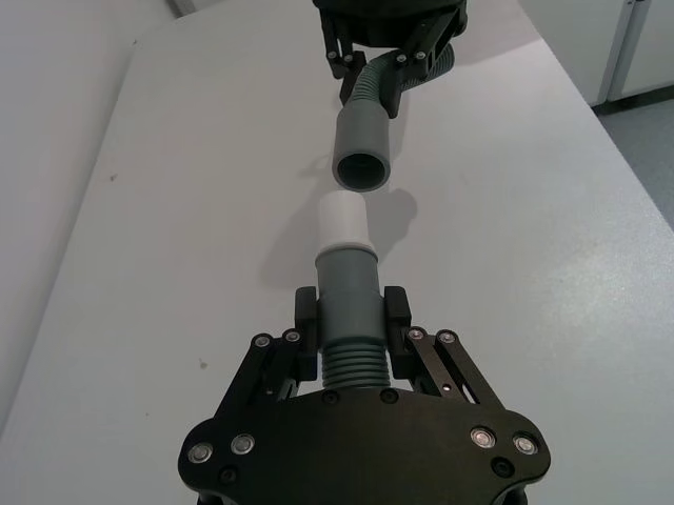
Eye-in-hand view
farther target (the point at (431,23), the point at (364,270)) - The point at (431,23).
depth at the point at (151,247) - 369mm.
the point at (131,107)/the point at (145,438) closer to camera - The point at (145,438).
depth to the point at (84,363) - 310mm.
distance between the point at (84,363) and the point at (151,247) - 109mm.
depth to the point at (562,275) - 259mm.
estimated 3D distance, the point at (562,275) to the point at (145,438) - 285mm.
